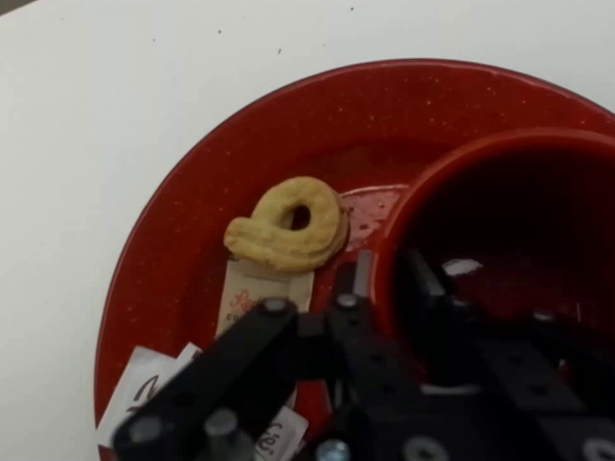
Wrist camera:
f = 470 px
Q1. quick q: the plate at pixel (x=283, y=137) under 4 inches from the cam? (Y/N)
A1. N

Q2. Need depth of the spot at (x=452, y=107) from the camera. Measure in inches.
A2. approx. 8.0 inches

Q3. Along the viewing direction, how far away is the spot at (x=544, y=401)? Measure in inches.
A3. approx. 3.4 inches

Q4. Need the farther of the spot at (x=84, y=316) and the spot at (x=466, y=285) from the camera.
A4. the spot at (x=84, y=316)

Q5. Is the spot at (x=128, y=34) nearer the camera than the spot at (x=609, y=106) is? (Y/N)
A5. N

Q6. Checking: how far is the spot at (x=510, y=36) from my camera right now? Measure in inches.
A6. approx. 8.8 inches

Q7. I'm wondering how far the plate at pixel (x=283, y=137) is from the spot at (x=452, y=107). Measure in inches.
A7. approx. 2.9 inches

